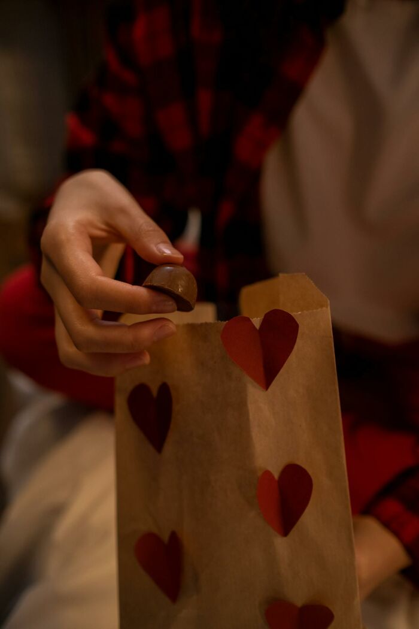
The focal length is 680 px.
Operator: Does the red heart cutout at pixel [261, 344] stretch wider than 2.9 centimetres? True or false?
Robot: true
Operator: Length of the chocolate candy at pixel [174, 285]? Roughly is fine. Spell it out.
Robot: three centimetres
Operator: how far away is the red heart cutout at pixel [261, 344] from the camera in this shot
Roughly is fine. Spell it out.
Robot: thirty-six centimetres
Operator: How far would I have to move to get from the chocolate candy at pixel [174, 285] to the red heart cutout at pixel [261, 344] in a straight line? Roughly is fine. Spell it out.
Robot: six centimetres
